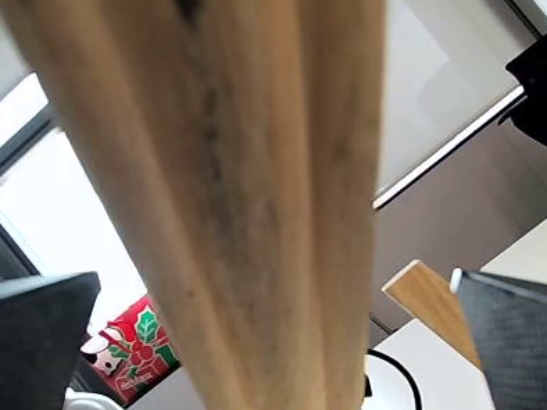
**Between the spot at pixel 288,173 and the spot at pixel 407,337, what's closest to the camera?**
the spot at pixel 288,173

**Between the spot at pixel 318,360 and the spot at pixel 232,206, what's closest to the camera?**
the spot at pixel 232,206

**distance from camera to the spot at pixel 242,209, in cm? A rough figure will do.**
6 centimeters

